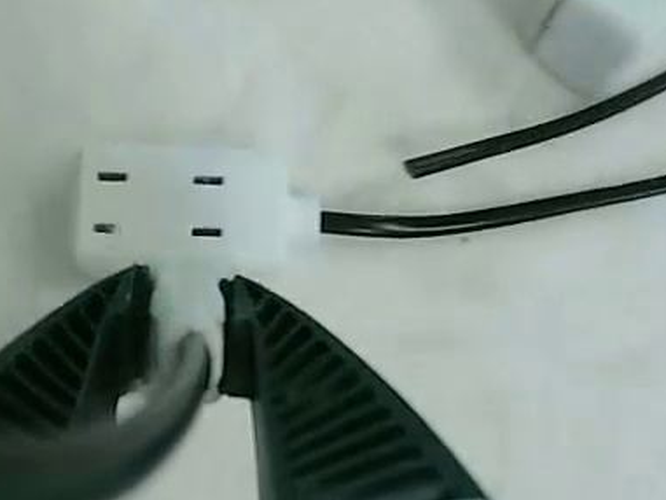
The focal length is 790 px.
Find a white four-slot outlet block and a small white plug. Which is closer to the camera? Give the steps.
White four-slot outlet block: at (186, 203), depth ≈ 17.7 cm
Small white plug: at (179, 331), depth ≈ 12.9 cm
Compare the depths: 12.9 < 17.7
Closer to the camera: small white plug
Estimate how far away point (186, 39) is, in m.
0.210
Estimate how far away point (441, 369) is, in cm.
18.4
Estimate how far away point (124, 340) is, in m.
0.120
